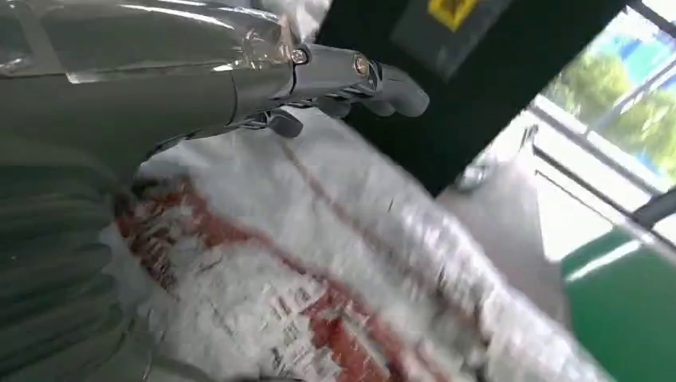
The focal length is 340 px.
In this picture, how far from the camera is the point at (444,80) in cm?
I'd say 16.2 centimetres.
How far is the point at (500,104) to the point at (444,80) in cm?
Estimated: 2.8 centimetres.
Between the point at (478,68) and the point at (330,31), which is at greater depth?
The point at (330,31), it's more distant.
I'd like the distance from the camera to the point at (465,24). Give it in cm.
Roughly 14.9 centimetres.
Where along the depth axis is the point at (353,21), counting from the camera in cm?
It's about 17.2 centimetres away.
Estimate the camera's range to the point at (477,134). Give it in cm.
I'd estimate 16.4 centimetres.
